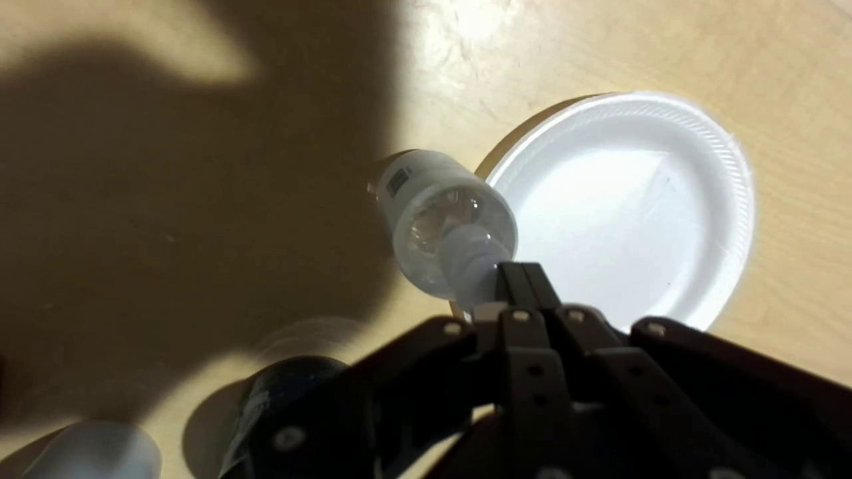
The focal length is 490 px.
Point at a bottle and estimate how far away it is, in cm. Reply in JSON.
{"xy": [448, 215], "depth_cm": 21.7}
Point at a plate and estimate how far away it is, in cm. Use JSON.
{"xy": [622, 181], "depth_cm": 33.4}
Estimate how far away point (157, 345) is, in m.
0.304
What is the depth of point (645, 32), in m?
0.307
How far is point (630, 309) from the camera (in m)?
0.367
